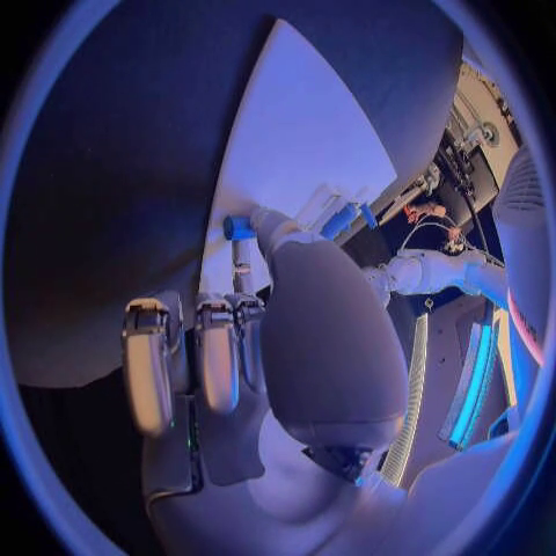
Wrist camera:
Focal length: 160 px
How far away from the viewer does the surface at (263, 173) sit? ~9.4 centimeters
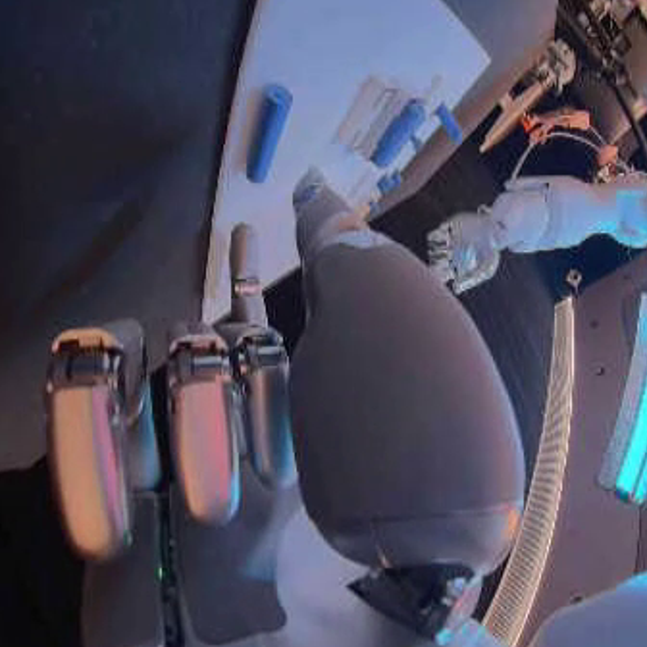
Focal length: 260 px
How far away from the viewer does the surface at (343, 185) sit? ~29.5 centimeters
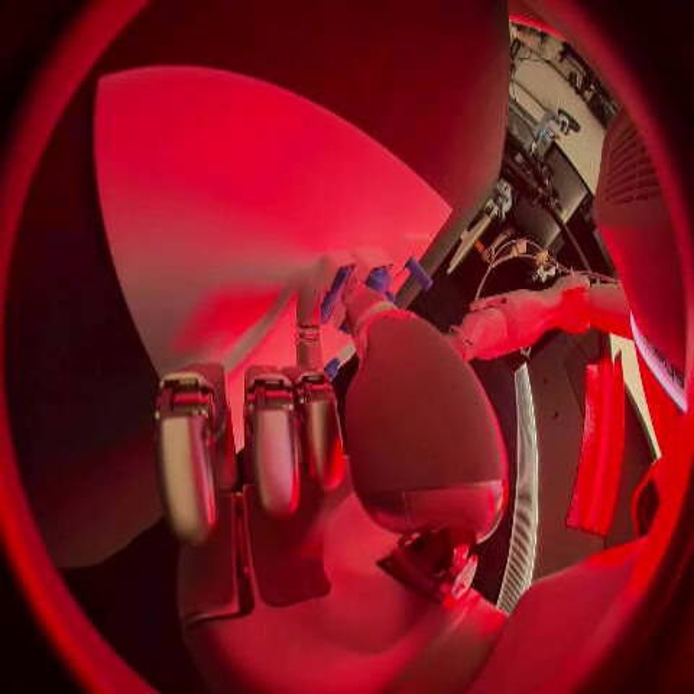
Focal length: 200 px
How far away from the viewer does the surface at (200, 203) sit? ~5.0 centimeters
